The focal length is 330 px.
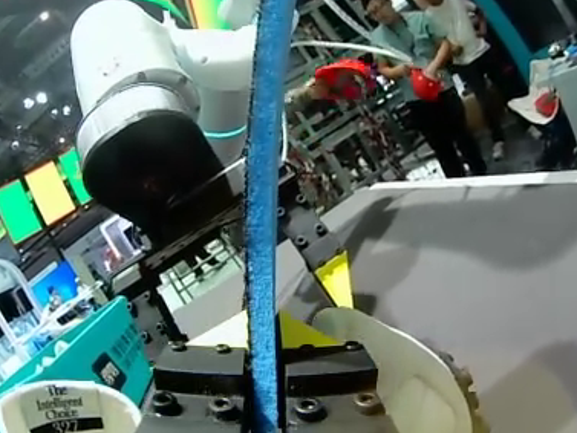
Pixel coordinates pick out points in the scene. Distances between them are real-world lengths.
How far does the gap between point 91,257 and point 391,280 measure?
6.709 m

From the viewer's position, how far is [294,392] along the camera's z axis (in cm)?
7.4

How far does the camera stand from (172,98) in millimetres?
147

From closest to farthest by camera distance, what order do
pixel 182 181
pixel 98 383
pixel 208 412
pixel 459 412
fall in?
pixel 208 412
pixel 459 412
pixel 182 181
pixel 98 383

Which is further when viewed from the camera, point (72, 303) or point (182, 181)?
point (72, 303)

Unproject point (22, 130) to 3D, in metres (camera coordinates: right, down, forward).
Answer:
(-5.406, -1.646, 4.762)

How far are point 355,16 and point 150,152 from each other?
2.759m

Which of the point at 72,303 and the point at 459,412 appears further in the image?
the point at 72,303

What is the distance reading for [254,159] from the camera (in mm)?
74

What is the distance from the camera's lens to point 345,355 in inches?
3.29

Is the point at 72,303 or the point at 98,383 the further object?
the point at 72,303

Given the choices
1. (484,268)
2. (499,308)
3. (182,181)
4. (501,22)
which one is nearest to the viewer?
(182,181)

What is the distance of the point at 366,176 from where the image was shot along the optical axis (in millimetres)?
2556

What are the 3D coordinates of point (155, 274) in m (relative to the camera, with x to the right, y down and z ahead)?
(-0.084, 0.038, 0.192)

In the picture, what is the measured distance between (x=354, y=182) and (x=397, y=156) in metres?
0.477

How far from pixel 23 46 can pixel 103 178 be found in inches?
227.13

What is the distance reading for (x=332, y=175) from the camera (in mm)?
2371

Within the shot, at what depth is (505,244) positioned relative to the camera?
27.0cm

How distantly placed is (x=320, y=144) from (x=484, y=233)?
2.068 meters

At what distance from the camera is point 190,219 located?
0.186 meters

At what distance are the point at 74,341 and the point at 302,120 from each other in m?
2.222

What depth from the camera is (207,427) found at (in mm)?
59

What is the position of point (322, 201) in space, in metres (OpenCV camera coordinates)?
(0.248, -0.112, 2.385)
